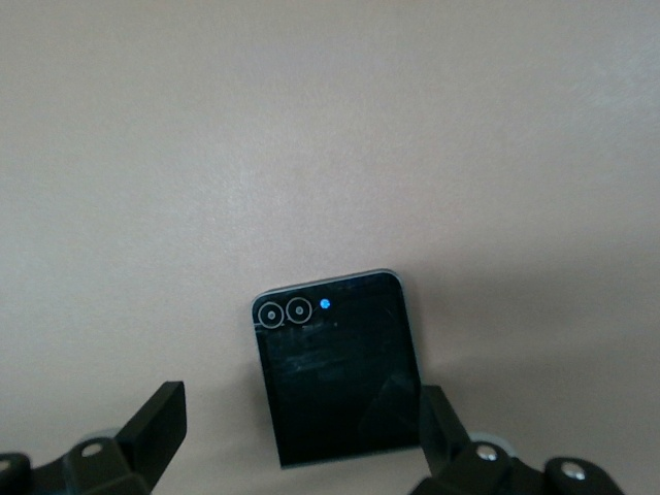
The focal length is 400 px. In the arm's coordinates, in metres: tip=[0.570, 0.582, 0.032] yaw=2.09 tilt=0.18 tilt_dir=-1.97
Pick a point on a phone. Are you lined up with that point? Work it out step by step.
Phone: pixel (333, 337)
Spot straight below the gripper: (315, 376)
Gap right in the picture ~ 0.009 m
Gap up in the picture ~ 0.018 m
Picture right, in the arm's axes = (cos(yaw), sin(yaw)) = (cos(2.09), sin(2.09)) = (-0.496, 0.868)
Picture up, in the arm's axes = (-sin(yaw), cos(yaw)) = (-0.868, -0.496)
Move = gap right * picture right + gap up * picture up = 0.009 * (-0.496, 0.868) + 0.018 * (-0.868, -0.496) = (-0.020, -0.001) m
New position = tip + move = (0.570, 0.582) + (-0.020, -0.001) = (0.550, 0.581) m
Distance to move = sqrt((-0.020)**2 + (-0.001)**2) = 0.02002 m
Lined up (within 0.02 m)? 0.02002 >= 0.02, so no
